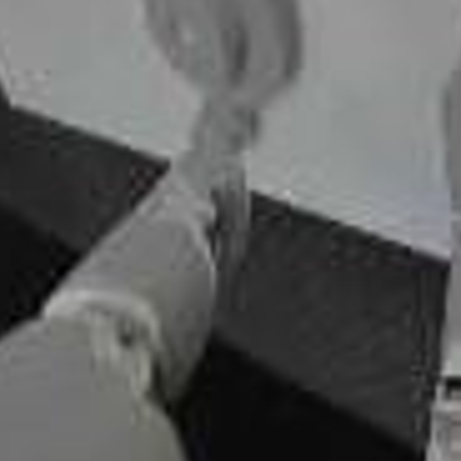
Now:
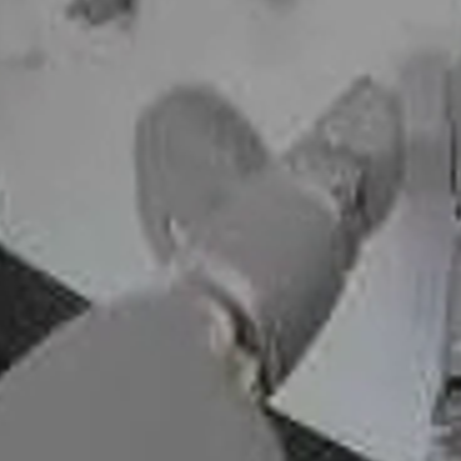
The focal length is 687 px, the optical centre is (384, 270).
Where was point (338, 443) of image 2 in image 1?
[364, 232]
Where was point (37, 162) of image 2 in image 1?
[44, 4]
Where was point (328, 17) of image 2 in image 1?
out of view
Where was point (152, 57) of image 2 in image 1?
out of view
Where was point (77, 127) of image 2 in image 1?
out of view
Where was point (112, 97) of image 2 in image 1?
out of view
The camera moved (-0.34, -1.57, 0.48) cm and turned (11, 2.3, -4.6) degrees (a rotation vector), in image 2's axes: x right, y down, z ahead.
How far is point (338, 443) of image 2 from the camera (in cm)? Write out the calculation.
Match in image 1: (364, 232)
Lens distortion: too large to triangulate
Estimated depth ≈ 24.7 cm
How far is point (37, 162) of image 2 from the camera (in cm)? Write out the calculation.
Match in image 1: (44, 4)
Lens distortion: too large to triangulate
Estimated depth ≈ 28.7 cm
